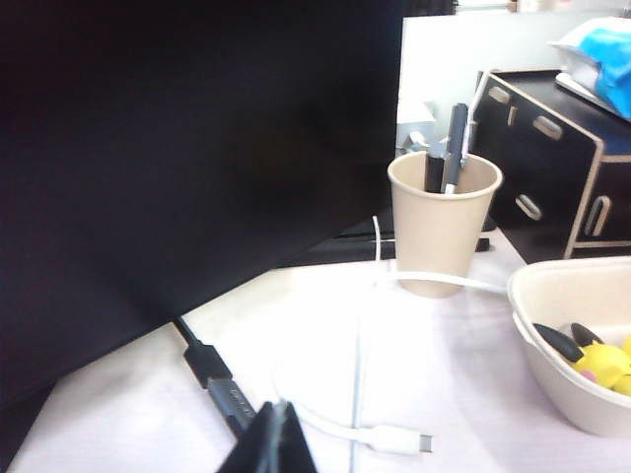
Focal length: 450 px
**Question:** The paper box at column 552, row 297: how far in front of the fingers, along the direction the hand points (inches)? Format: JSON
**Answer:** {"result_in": 6.8}

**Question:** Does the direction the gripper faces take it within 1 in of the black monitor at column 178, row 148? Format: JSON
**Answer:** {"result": false}

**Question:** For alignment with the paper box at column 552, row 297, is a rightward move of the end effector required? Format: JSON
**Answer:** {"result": true}

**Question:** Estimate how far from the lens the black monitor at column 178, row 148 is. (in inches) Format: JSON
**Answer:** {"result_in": 8.4}

